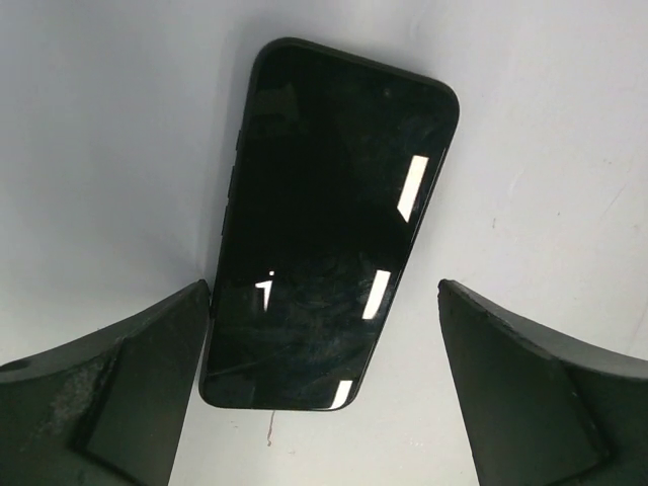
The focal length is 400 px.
From the end effector fingertips to the phone @ (345, 137) it is 5.7 centimeters.
